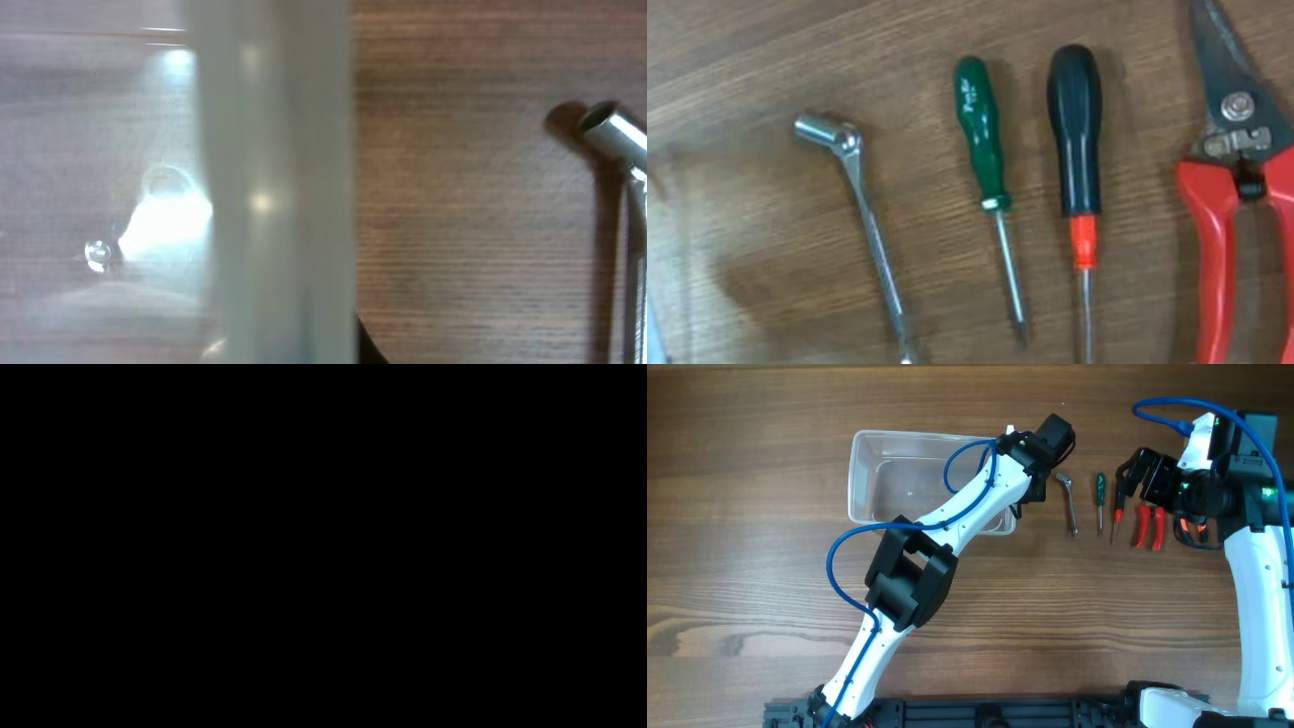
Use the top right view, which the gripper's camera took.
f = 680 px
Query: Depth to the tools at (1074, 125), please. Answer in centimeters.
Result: ~30.6 centimeters.
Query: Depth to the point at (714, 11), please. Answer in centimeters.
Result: ~37.3 centimeters.
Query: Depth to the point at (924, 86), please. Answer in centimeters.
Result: ~34.3 centimeters.
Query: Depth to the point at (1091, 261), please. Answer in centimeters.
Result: ~30.7 centimeters.
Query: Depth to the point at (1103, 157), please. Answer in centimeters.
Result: ~32.3 centimeters.
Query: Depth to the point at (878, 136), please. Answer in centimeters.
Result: ~34.5 centimeters.
